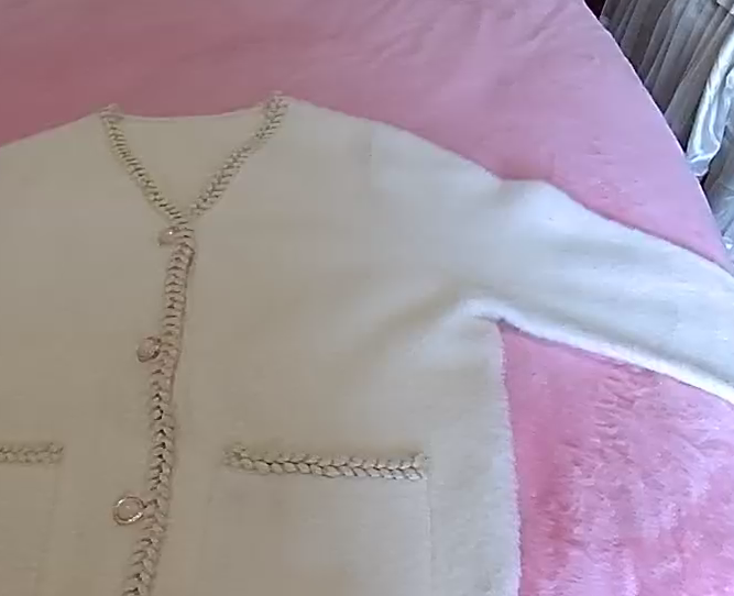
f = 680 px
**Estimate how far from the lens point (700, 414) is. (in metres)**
approximately 0.517 metres

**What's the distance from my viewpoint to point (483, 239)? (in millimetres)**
approximately 606 millimetres

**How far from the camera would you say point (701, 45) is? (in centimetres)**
approximately 129.9 centimetres

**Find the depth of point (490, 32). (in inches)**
approximately 35.5 inches

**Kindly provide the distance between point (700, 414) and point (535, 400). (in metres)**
approximately 0.155 metres

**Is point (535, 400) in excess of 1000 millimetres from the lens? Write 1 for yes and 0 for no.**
0

